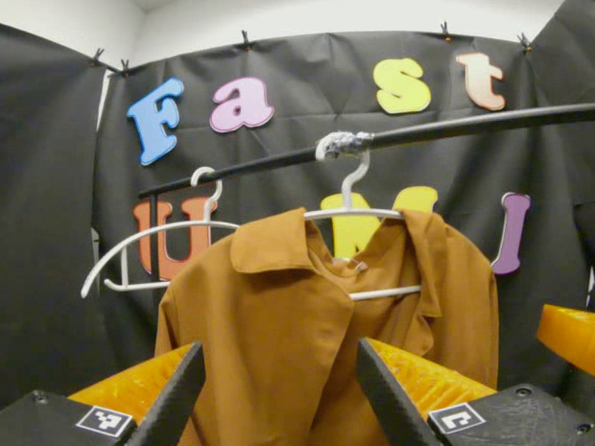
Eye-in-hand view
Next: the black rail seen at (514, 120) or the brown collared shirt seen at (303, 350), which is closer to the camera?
The black rail is nearer.
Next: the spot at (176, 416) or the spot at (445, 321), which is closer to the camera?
The spot at (176, 416) is nearer.
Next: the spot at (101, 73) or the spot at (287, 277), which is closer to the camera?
The spot at (287, 277) is nearer.
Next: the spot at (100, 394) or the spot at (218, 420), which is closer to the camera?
The spot at (100, 394) is nearer.
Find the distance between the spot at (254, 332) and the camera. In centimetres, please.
Estimated at 26.7 cm.
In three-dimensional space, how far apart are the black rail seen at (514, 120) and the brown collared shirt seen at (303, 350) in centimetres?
My estimate is 29.7 cm.
